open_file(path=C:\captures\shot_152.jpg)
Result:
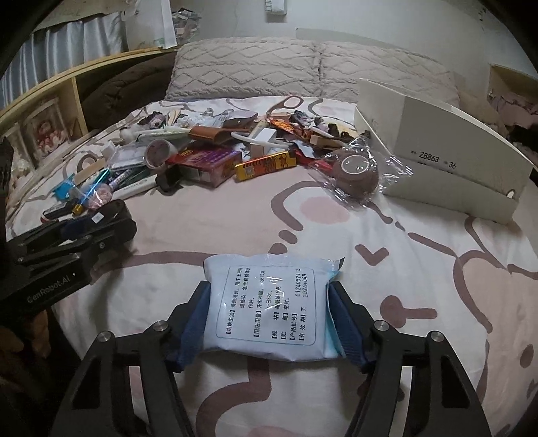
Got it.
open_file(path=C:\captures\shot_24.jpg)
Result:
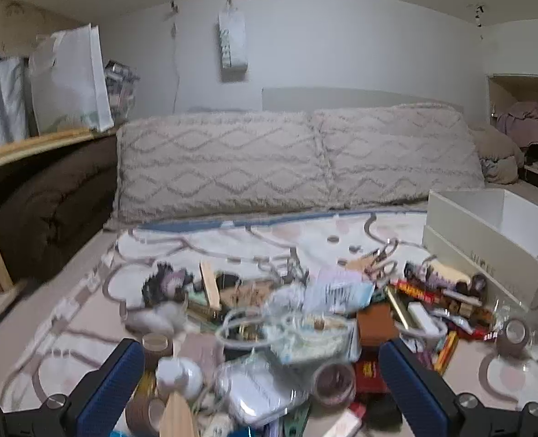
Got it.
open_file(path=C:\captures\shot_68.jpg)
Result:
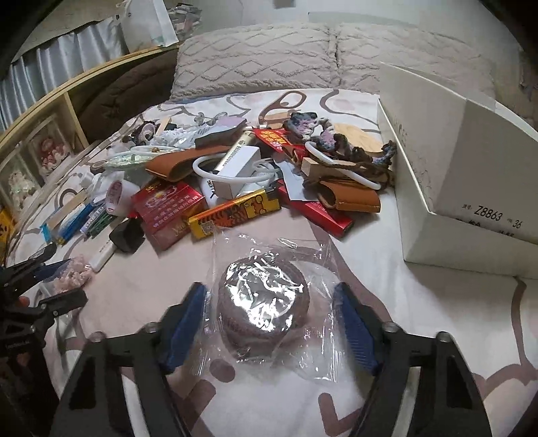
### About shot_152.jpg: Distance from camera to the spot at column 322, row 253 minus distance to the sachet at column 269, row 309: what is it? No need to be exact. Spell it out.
Four centimetres

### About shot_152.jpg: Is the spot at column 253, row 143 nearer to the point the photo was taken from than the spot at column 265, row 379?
No

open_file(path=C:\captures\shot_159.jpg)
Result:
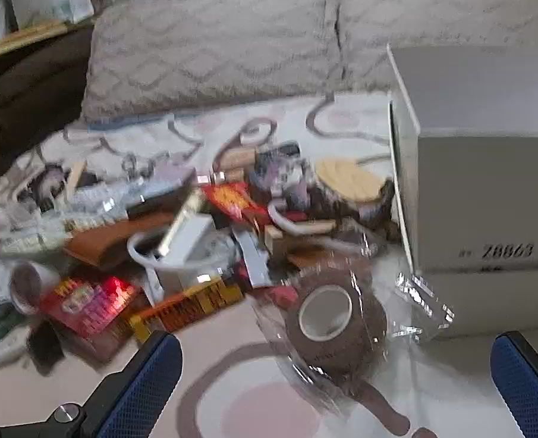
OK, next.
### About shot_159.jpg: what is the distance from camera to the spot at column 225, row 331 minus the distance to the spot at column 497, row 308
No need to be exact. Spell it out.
Six centimetres

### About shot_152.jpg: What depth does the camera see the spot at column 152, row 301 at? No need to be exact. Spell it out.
Twelve centimetres

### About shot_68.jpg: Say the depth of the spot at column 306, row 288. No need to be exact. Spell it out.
Ten centimetres

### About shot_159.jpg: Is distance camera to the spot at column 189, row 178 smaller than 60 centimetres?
Yes

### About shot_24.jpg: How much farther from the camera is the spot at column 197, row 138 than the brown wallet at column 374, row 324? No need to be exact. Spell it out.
Fifty-four centimetres

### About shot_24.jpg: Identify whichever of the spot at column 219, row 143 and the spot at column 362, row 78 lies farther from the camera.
The spot at column 362, row 78

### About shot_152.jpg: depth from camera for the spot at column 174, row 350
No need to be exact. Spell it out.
Six centimetres

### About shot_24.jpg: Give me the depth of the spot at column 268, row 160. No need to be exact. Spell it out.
Eighty-two centimetres

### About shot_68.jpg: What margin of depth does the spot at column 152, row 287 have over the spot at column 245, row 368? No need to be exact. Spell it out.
Four centimetres

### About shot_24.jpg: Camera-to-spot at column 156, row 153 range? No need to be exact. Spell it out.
Seventy-seven centimetres

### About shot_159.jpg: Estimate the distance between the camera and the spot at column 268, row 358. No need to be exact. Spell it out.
Nineteen centimetres

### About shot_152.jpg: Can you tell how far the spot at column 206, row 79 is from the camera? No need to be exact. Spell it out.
Sixty-four centimetres

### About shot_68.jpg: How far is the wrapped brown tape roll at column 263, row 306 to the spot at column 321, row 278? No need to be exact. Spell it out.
Five centimetres

